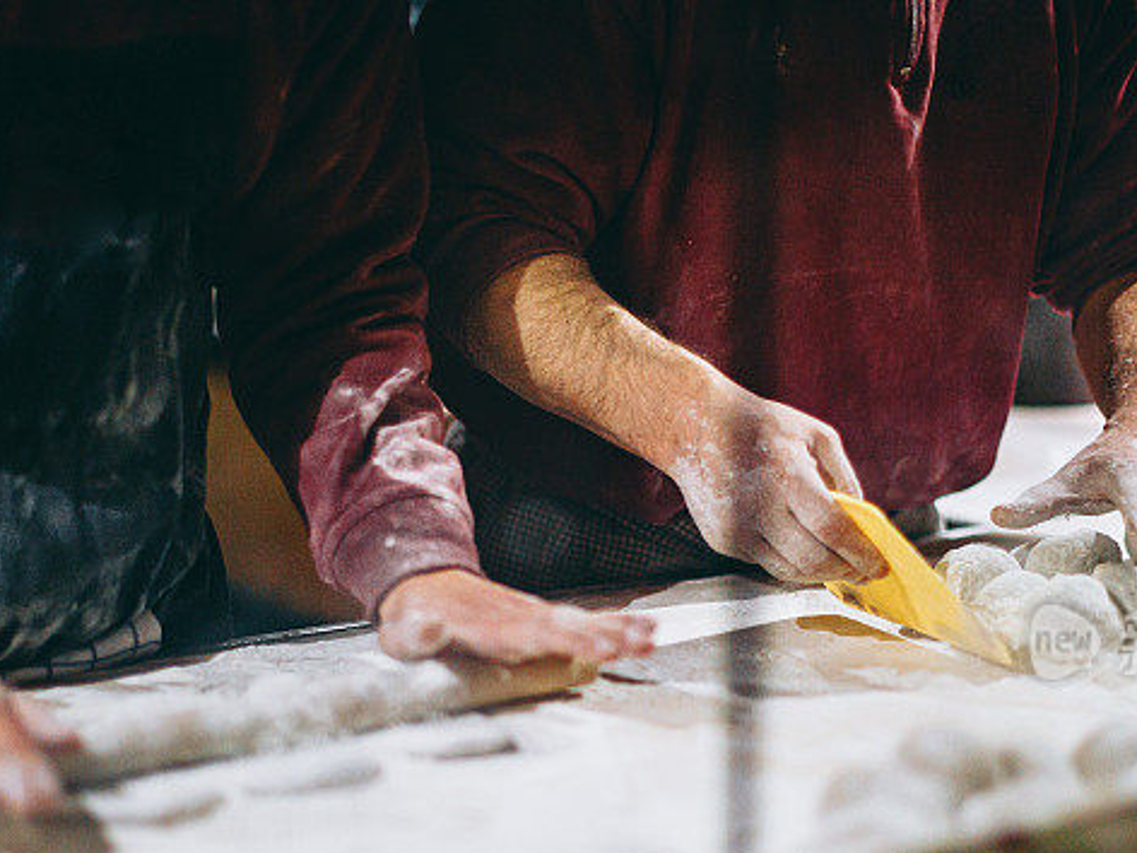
Prompt: I wonder which is bigger, the yellow dough scraper or the ball of dough seen at (885, 806).
Response: the yellow dough scraper

Prompt: Distance of the yellow dough scraper seen at (914, 591) relative to the wooden rolling pin seen at (230, 733)? Report lengths in metres.
Response: roughly 0.49 meters

Prompt: Need the farther of the wooden rolling pin and the yellow dough scraper from the camera.
Response: the yellow dough scraper

